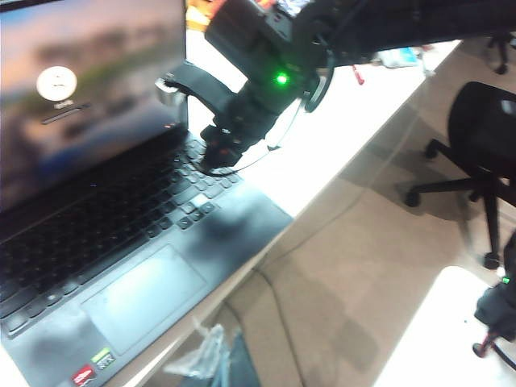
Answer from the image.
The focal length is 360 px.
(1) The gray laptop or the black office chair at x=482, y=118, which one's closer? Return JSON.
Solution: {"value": "gray laptop"}
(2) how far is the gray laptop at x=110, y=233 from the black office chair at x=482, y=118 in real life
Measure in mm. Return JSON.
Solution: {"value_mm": 1362}
